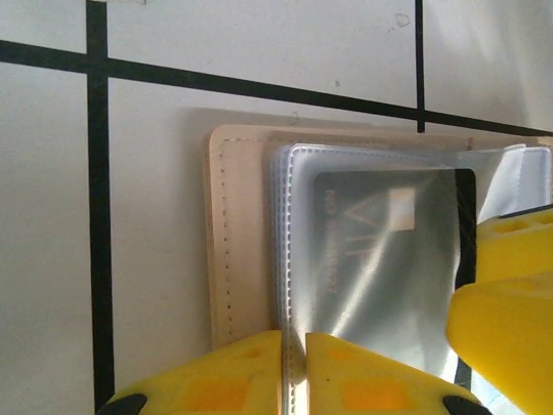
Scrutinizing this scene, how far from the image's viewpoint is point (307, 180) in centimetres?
10.0

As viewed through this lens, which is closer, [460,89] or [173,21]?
[173,21]

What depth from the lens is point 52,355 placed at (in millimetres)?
78

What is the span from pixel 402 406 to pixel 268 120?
0.229ft

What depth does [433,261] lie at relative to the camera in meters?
0.122

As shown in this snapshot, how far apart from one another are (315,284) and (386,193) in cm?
3.3

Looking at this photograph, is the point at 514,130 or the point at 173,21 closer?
the point at 173,21

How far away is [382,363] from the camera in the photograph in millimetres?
75

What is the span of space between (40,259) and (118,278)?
15 millimetres

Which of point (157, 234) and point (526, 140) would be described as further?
point (526, 140)

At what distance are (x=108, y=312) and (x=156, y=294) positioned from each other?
0.033 feet

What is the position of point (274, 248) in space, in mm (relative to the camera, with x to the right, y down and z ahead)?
(0, 10, 100)

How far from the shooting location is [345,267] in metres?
0.106

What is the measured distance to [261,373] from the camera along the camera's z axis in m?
0.072

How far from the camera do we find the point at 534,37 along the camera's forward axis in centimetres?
17.5

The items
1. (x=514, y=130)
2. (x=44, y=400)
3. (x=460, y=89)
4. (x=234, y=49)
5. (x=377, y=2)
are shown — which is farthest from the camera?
(x=514, y=130)

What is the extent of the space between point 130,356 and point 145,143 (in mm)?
45

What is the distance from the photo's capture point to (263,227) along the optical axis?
0.326 ft

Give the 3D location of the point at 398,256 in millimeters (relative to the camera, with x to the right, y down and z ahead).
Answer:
(35, 14, 115)

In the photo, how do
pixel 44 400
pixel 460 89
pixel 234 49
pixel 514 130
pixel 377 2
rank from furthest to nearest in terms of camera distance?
pixel 514 130 > pixel 460 89 > pixel 377 2 > pixel 234 49 > pixel 44 400

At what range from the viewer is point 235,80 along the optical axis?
3.85 inches

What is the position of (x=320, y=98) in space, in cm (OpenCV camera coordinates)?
(1.2, -3.0, 11.1)
